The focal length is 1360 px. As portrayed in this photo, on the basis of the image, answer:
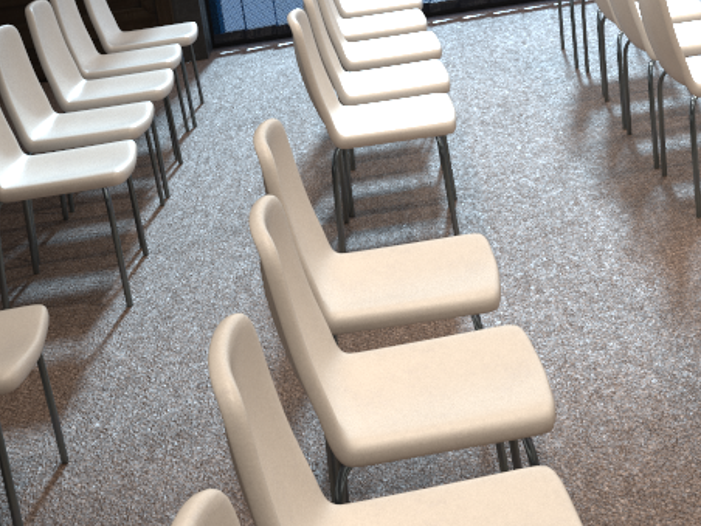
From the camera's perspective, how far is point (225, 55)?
8879mm

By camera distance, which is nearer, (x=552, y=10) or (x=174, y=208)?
(x=174, y=208)

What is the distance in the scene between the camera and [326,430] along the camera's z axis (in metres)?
2.74

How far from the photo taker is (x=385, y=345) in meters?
4.32

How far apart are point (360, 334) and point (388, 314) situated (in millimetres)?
1086

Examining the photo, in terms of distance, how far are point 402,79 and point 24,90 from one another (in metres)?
1.54

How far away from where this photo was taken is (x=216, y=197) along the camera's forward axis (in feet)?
19.7

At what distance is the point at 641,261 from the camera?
15.0 ft

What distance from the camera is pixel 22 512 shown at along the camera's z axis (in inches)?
148

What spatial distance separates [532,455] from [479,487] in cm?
26

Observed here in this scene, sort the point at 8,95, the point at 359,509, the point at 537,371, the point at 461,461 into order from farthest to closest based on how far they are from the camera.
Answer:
1. the point at 8,95
2. the point at 461,461
3. the point at 537,371
4. the point at 359,509

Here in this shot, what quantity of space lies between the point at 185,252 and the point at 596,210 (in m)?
1.58

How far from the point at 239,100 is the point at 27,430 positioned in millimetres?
3706

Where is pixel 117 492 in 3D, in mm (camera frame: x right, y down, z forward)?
(-589, 568, 3773)

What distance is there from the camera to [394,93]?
5.36 metres

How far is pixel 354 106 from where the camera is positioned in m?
5.20

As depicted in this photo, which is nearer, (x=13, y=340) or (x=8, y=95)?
(x=13, y=340)

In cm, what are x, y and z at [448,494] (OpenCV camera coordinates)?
(18, 40, 254)

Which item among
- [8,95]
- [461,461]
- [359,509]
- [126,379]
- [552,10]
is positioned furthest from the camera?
[552,10]

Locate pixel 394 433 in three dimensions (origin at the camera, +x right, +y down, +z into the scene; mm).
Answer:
(90, 324, 2775)

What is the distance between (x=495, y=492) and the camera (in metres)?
2.52

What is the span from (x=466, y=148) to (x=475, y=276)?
270cm

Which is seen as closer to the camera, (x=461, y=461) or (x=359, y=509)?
(x=359, y=509)
